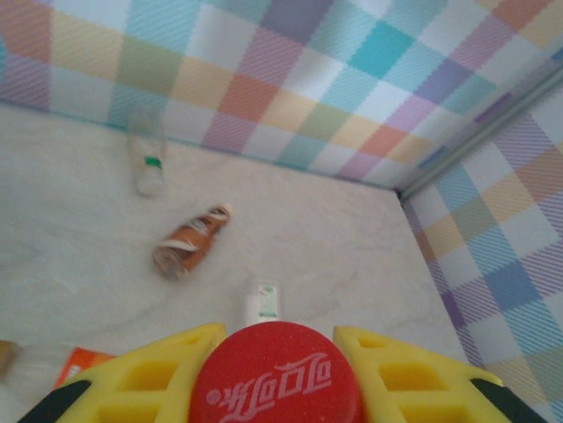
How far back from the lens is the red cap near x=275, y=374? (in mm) 67
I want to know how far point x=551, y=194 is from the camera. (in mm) 710
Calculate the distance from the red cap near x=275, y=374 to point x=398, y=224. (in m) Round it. 0.87
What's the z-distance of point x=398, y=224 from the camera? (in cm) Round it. 88
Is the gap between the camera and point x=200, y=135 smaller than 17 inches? no
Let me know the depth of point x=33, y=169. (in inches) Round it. 19
